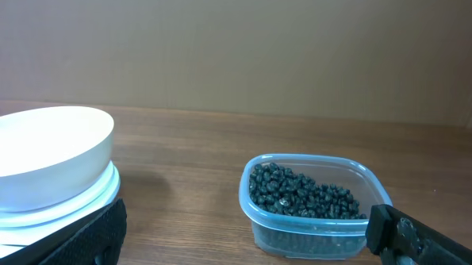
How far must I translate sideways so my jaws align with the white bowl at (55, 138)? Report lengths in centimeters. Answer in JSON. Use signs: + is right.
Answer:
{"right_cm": -28}
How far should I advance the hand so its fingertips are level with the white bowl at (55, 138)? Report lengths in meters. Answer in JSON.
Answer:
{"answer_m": 0.25}
